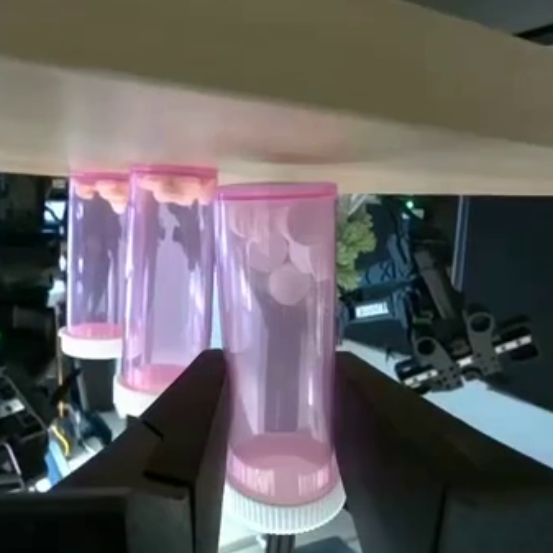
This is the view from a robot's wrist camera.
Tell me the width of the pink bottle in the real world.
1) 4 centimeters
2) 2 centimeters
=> 2
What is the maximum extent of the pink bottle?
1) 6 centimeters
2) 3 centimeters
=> 1
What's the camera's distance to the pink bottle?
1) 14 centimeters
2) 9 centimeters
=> 2
